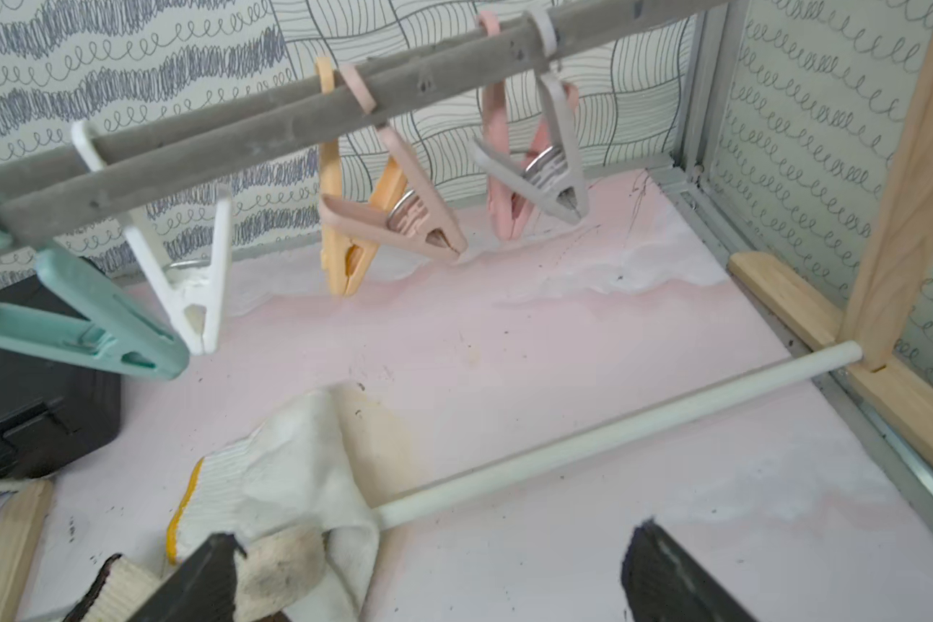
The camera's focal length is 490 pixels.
Euclidean distance to the white rod at pixel column 605, row 433 from fingertips = 25.8cm
